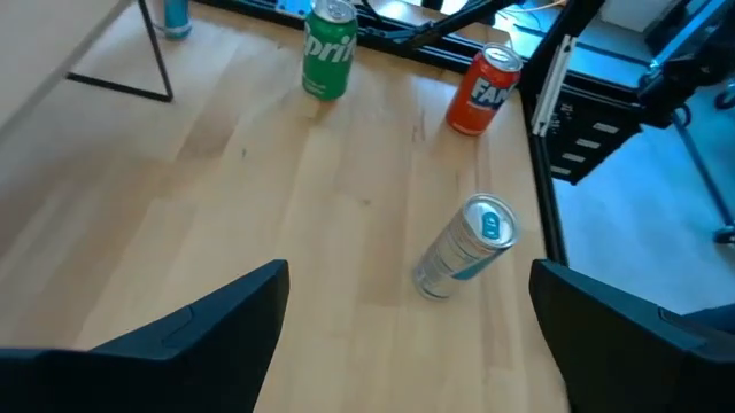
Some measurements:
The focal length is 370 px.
After rotating the image 180 degrees, is the green can @ x=330, y=24 on the left or right of the slim can @ x=478, y=235? -> right
Suppose we store range-from-camera for the red can @ x=490, y=79 and the slim can @ x=478, y=235. Which gets the minimum of the two ranges, the slim can @ x=478, y=235 or the red can @ x=490, y=79? -> the slim can
If y grows downward from the top of the photo, does the red can @ x=490, y=79 have a bigger y than the slim can @ x=478, y=235? -> no
To help a person at the camera spot the green can @ x=330, y=24, should I tell them it's left or right of the red can @ x=490, y=79? -> left
When laying out callouts, which side of the red can @ x=490, y=79, right or left, is farther from the gripper? -> right
